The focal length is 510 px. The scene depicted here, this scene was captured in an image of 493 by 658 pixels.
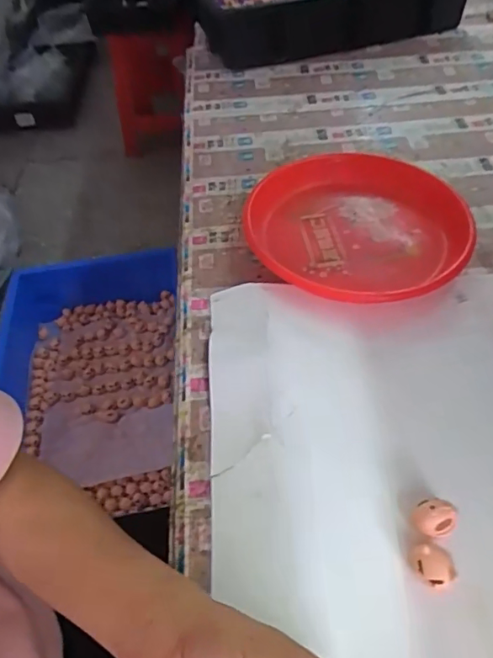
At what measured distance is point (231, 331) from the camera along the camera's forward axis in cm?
48.2

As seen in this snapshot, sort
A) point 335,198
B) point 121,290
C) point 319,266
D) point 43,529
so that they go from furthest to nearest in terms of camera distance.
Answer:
point 121,290 → point 335,198 → point 319,266 → point 43,529

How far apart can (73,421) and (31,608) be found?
2.214ft

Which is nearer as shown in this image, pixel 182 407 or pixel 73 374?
pixel 182 407

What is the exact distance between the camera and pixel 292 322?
18.94 inches

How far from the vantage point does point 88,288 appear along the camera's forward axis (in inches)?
49.26

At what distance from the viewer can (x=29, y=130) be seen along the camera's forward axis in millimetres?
2394

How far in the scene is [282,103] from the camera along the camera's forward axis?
2.544ft

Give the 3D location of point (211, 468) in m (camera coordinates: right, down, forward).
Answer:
(-0.028, 0.111, 0.405)

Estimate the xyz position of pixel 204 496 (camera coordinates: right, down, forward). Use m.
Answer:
(-0.033, 0.130, 0.394)

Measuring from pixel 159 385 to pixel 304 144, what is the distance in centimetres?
61.3

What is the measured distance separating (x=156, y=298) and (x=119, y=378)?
242 mm

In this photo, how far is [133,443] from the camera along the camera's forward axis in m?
1.016

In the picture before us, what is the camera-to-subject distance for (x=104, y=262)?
4.063 ft

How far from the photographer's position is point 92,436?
1038 mm

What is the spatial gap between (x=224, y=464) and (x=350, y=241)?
284 millimetres

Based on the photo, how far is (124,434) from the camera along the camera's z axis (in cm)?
103.3

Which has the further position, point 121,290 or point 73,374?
point 121,290

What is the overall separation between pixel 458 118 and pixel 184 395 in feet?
1.795

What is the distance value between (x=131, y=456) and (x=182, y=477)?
24.74 inches

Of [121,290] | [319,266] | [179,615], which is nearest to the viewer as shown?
[179,615]

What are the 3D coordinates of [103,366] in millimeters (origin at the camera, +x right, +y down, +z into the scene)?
(-322, 85, 1143)

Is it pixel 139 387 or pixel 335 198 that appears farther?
pixel 139 387
